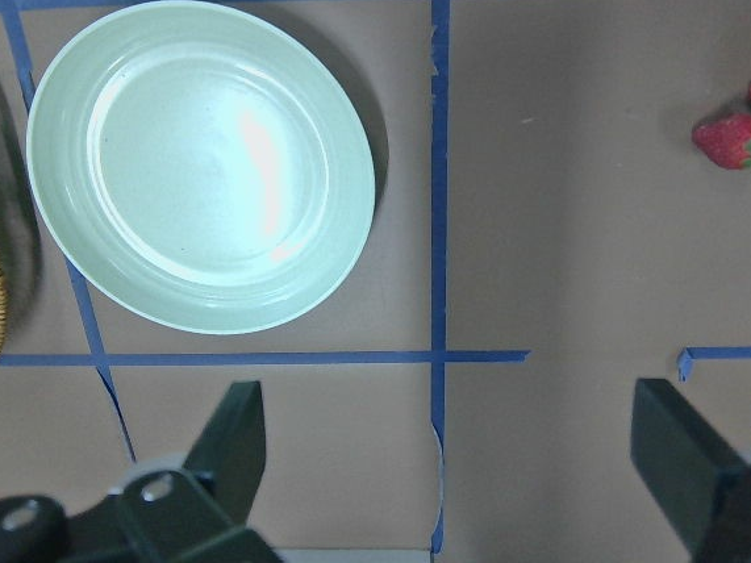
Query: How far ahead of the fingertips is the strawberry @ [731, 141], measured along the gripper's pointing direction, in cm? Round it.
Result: 19 centimeters from the fingertips.
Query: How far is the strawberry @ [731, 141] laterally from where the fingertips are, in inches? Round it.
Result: It's 6 inches to the right.
